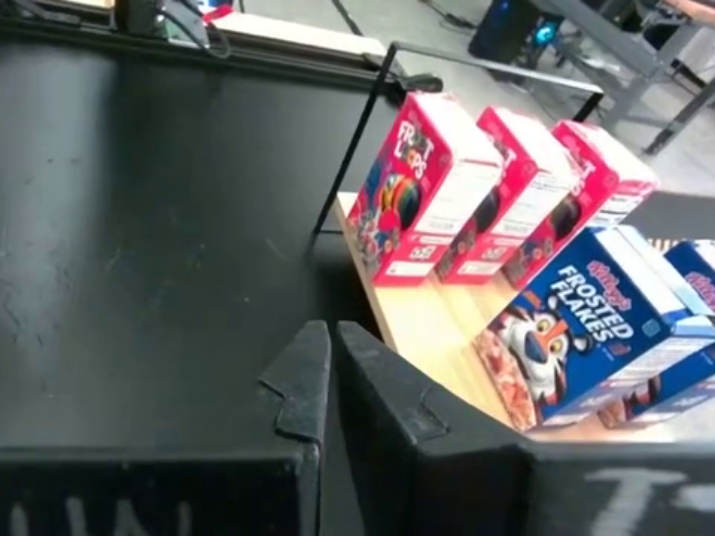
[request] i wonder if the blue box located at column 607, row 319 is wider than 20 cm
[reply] no
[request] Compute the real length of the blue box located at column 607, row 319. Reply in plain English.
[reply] It comes to about 12.5 cm.
